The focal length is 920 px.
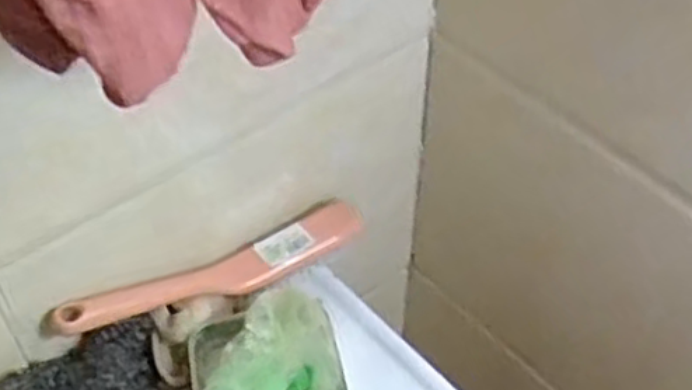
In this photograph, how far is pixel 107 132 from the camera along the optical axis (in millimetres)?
538

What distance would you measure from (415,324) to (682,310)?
352 millimetres

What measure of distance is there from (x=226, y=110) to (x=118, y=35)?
0.244 metres

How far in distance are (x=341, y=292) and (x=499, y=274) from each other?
17.5 cm

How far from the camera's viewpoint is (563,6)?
577 mm

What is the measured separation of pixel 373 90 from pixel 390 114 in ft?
0.131

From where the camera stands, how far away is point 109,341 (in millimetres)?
625

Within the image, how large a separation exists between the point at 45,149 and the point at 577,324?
0.445 meters

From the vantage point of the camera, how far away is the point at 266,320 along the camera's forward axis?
61.2 cm

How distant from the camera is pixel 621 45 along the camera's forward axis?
1.826ft

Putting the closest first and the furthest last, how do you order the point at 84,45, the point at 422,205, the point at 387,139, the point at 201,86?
the point at 84,45, the point at 201,86, the point at 387,139, the point at 422,205

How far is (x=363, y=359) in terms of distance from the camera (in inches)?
26.39

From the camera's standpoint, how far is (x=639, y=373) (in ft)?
2.367

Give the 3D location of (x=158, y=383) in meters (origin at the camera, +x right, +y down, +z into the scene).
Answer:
(-0.128, 0.129, 0.637)

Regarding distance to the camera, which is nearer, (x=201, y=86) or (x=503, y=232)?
(x=201, y=86)

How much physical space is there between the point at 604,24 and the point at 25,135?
1.134ft

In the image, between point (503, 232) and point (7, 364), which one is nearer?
point (7, 364)

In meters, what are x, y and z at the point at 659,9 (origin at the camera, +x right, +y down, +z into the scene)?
(0.178, -0.106, 0.518)

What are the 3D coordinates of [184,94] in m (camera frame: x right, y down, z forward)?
(-0.097, -0.060, 0.555)

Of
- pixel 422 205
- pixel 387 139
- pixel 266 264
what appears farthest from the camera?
pixel 422 205

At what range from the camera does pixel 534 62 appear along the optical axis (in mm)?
619

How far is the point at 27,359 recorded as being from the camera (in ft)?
2.011
